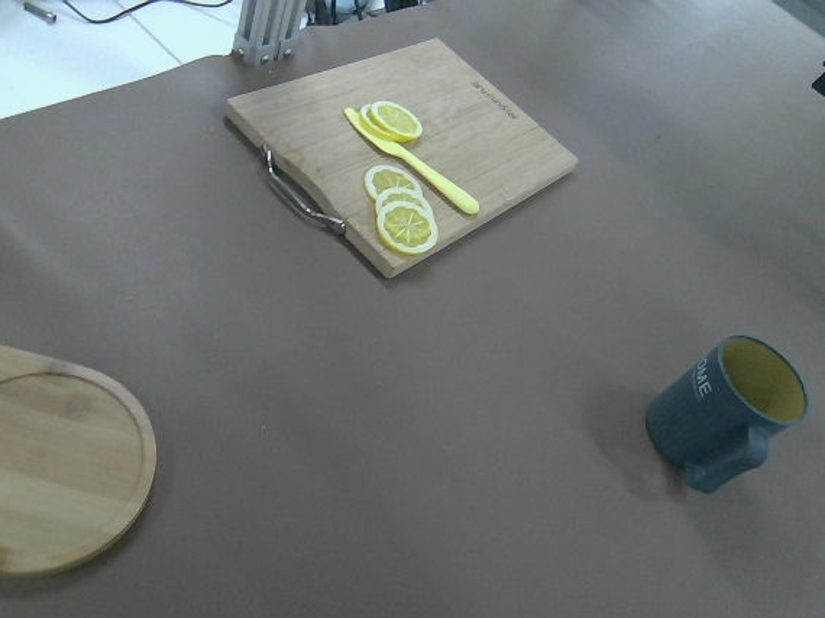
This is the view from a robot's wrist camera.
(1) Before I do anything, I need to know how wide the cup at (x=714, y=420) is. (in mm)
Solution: The cup at (x=714, y=420): about 86 millimetres.
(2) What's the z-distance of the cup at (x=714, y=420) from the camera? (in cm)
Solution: Somewhere near 52.3 centimetres.
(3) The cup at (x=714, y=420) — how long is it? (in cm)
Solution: Best guess, 12.1 centimetres.
